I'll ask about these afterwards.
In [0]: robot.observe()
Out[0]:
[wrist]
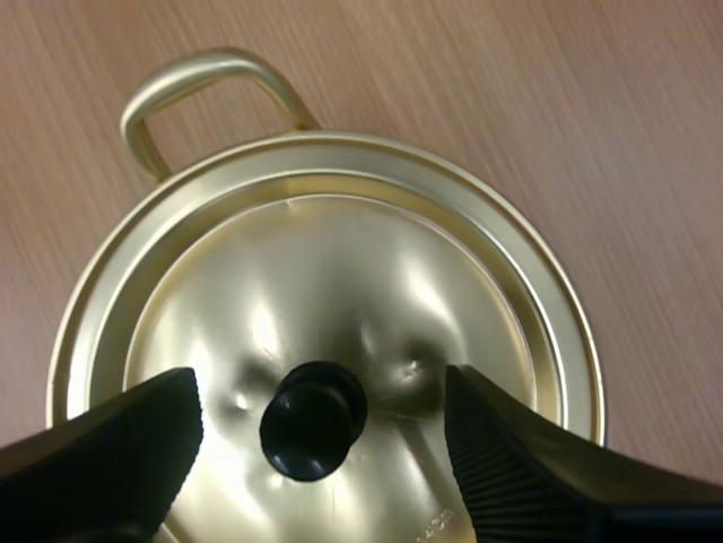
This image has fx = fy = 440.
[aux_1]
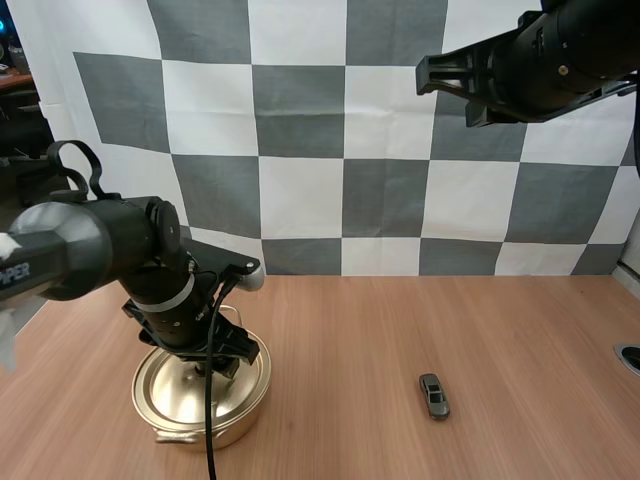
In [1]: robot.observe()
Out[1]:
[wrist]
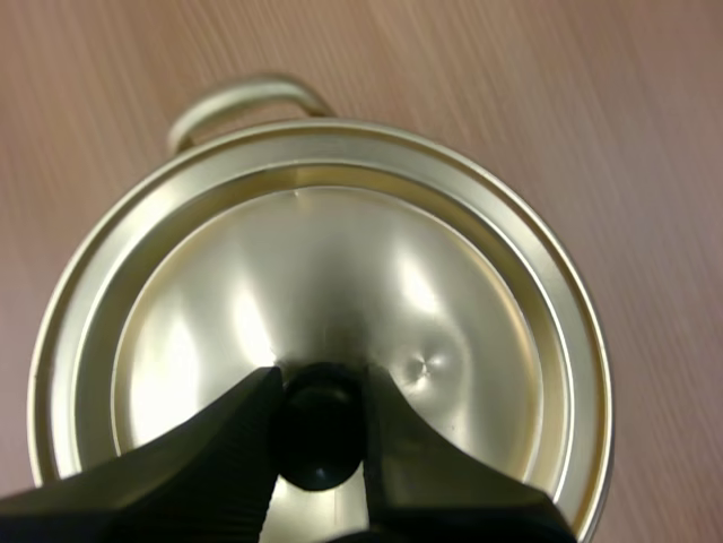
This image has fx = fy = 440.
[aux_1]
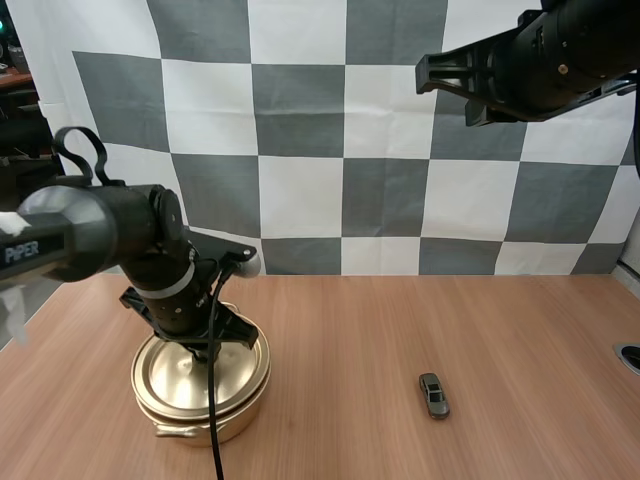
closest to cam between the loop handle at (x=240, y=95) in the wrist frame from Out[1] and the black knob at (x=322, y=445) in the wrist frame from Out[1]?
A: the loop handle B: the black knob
B
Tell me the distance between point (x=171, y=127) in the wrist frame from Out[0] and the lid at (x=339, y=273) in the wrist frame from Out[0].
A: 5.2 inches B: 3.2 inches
A
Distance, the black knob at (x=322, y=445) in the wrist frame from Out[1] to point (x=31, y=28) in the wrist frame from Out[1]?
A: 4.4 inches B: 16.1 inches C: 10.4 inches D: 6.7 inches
C
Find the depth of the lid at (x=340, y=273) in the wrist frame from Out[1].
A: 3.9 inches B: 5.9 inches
B
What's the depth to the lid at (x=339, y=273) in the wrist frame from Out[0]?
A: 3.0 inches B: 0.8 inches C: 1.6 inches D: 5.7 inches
D
